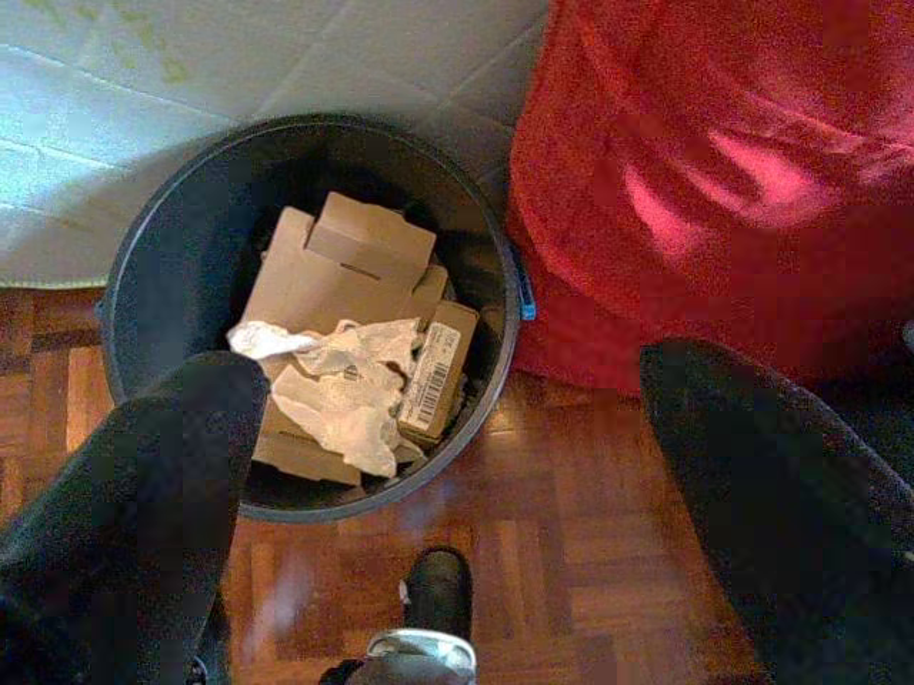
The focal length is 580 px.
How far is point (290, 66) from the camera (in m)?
0.410
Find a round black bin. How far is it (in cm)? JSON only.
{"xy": [189, 257], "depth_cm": 48.7}
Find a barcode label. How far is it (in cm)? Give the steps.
Location: (430, 378)
Edge pixels: (412, 425), (448, 328)
Span in pixels = √((448 - 412)² + (425 - 328)²) = 103 px
Actual span ≈ 9.8 cm
Distance = focal length · actual span / span in pixels = 580 · 9.8 / 103 = 55.2 cm
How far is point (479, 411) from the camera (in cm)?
41.0
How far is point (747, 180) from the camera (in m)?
0.270
